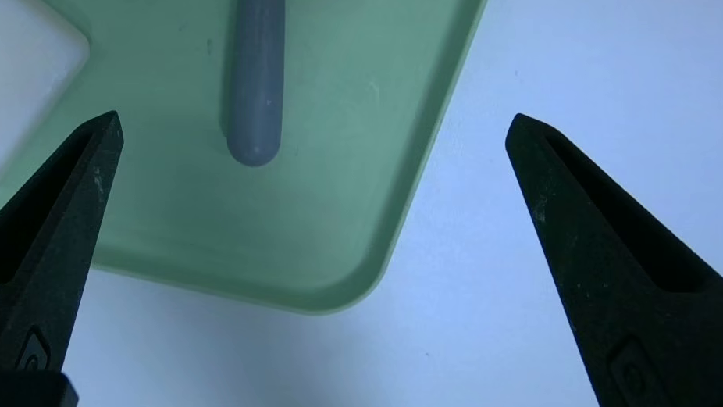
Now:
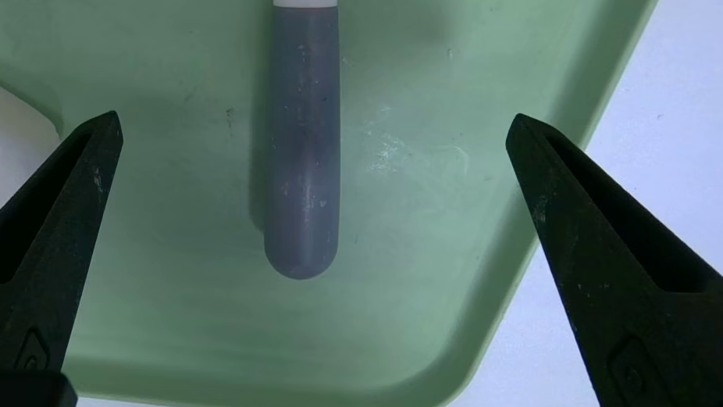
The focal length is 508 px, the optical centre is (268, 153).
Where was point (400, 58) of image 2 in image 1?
[329, 11]
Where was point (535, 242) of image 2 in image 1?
[427, 157]
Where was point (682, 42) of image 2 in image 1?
[525, 17]
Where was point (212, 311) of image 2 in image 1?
[185, 204]
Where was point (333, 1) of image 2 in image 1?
out of view
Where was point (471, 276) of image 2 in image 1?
[384, 190]
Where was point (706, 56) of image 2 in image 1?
[542, 28]
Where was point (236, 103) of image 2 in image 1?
[215, 35]
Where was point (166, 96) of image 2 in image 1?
[166, 26]
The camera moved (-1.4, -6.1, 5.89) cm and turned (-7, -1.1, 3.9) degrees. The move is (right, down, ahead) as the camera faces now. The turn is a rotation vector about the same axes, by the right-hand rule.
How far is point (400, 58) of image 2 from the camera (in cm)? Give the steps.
In image 1: (329, 11)
Lens distortion: small
Without the rotation = (329, 11) rotated by (7, 1.1, -3.9) degrees = (329, -63)
Shift in y = -63 − 58 = -121 px
Pixels from centre = -63 − 153 = -216 px
Depth = (focal length × move down − pixels from centre × move ahead) / shift = (508 × (-6.1) − (-216) × 5.89) / (-121) = (-3098.8 − (-1272.24)) / (-121) = -1826.56 / (-121) = 15.1 cm
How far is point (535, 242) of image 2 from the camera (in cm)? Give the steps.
In image 1: (427, 157)
Lens distortion: small
Without the rotation = (427, 157) rotated by (7, 1.1, -3.9) degrees = (437, 83)
Shift in y = 83 − 242 = -159 px
Pixels from centre = 83 − 153 = -70 px
Depth = (focal length × move down − pixels from centre × move ahead) / shift = (508 × (-6.1) − (-70) × 5.89) / (-159) = (-3098.8 − (-412.3)) / (-159) = -2686.5 / (-159) = 16.9 cm
